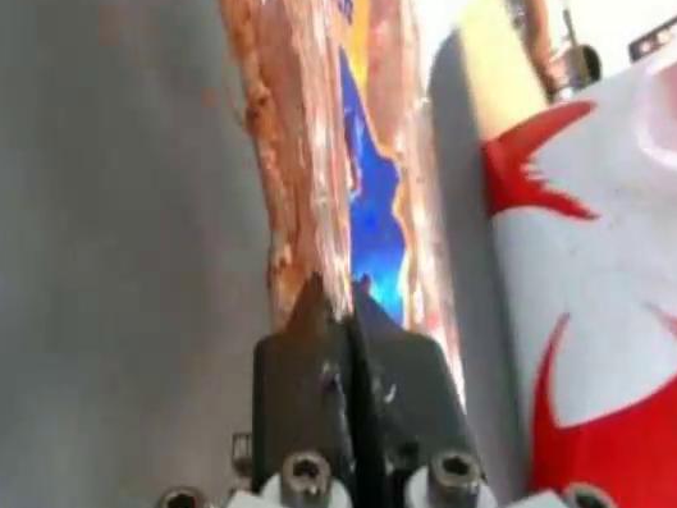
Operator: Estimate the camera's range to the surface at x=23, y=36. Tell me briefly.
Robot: I'd estimate 0.144 meters.
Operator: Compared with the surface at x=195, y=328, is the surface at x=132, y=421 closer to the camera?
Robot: Yes
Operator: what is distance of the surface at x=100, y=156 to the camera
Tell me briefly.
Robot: About 0.156 meters from the camera.
